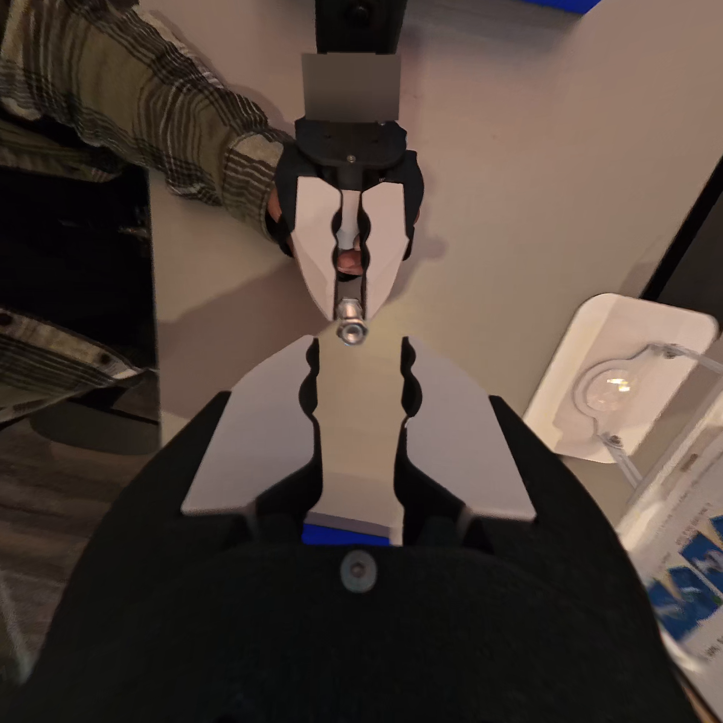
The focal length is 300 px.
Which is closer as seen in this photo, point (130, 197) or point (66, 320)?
point (66, 320)

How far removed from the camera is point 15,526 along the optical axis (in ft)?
5.57

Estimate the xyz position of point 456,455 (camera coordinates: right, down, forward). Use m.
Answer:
(0.023, 0.023, 0.074)

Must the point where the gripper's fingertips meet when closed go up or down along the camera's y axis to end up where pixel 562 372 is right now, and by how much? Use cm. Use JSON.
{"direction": "down", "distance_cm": 2.4}

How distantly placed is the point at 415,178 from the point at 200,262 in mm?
287

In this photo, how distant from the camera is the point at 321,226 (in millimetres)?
177

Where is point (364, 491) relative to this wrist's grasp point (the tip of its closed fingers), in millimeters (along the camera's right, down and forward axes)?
(5, 222, 352)

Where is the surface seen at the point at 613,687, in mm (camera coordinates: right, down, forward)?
(32, 41, 39)

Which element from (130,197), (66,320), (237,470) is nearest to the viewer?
(237,470)

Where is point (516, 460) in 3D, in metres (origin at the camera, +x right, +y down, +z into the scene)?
(0.037, 0.024, 0.073)

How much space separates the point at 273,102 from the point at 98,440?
0.59 metres

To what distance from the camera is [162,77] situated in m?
0.24

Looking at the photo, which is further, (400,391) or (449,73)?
(400,391)

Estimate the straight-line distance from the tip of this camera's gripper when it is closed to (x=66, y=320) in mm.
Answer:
396

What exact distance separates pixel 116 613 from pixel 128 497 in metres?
0.02

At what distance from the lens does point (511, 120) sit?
0.30 metres

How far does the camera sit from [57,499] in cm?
160.2

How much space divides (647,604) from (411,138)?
14.71 inches

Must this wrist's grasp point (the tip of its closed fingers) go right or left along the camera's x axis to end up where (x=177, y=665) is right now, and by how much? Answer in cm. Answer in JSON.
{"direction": "left", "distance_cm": 2.4}

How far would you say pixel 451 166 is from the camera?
31.8 cm

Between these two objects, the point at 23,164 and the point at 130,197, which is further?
the point at 130,197

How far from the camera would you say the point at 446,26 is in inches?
10.86

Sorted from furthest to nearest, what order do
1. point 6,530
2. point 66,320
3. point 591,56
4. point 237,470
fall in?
point 6,530 → point 66,320 → point 591,56 → point 237,470

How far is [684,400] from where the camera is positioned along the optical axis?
1.325 ft

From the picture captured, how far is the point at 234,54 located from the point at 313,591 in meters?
0.43

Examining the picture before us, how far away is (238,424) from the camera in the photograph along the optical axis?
0.08 metres

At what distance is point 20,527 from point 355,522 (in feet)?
7.64
